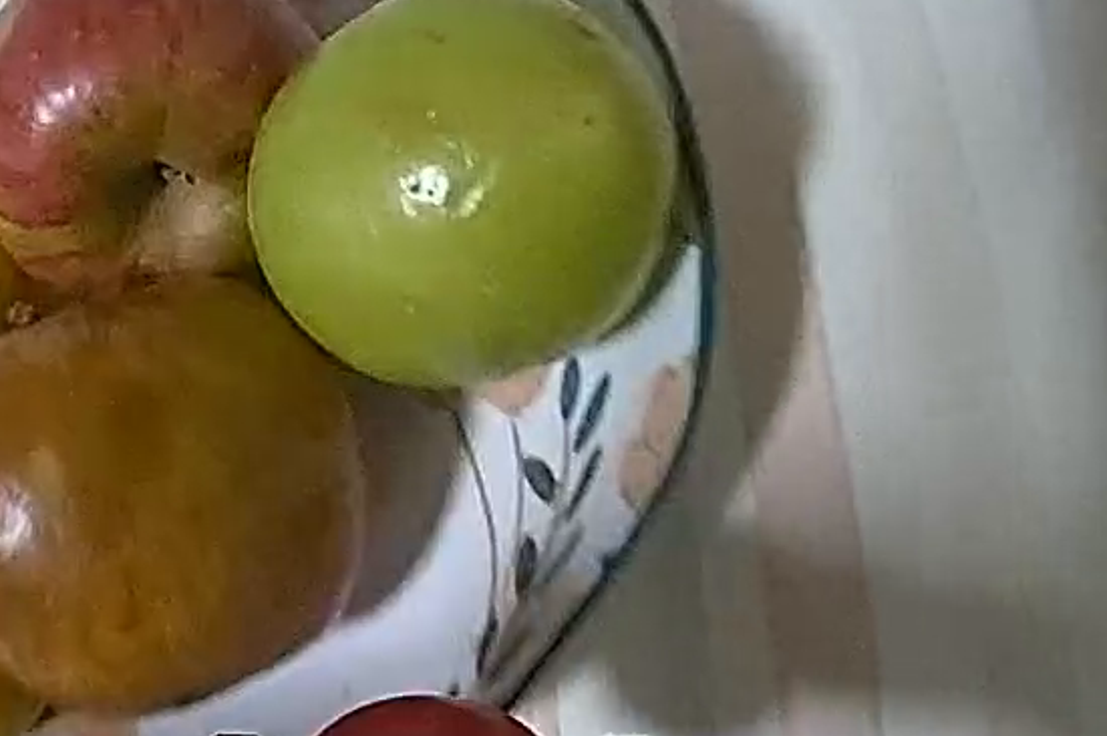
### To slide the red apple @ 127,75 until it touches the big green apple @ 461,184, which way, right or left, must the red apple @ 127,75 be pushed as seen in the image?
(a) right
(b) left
a

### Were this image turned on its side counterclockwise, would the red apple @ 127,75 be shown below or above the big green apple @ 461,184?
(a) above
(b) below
b

